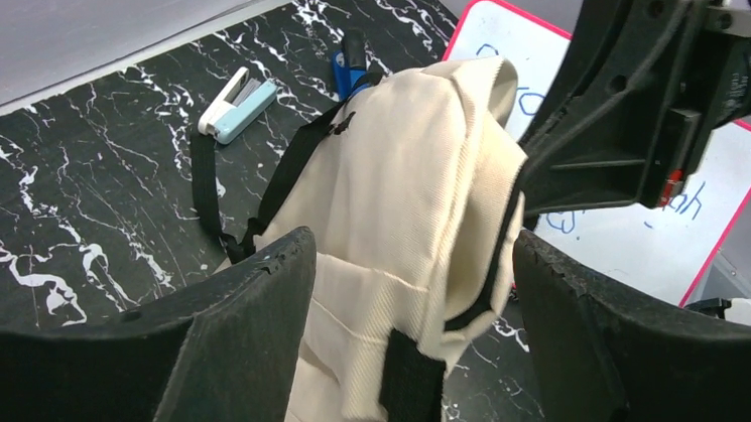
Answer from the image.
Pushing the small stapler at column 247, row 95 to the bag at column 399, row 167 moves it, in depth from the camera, closer
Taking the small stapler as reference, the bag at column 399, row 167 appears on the right side in the photo.
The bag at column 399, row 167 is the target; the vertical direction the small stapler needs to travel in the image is down.
